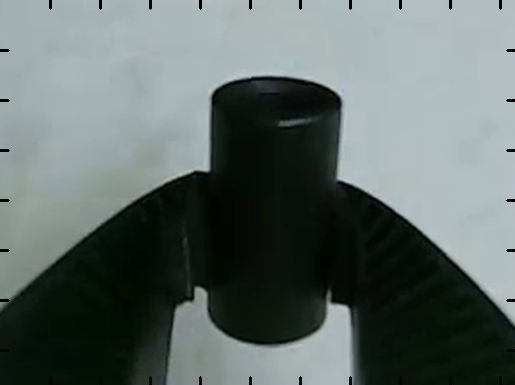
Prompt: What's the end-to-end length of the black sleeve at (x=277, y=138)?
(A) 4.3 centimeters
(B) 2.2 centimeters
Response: A

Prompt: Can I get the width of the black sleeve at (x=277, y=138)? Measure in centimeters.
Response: 1.8 centimeters

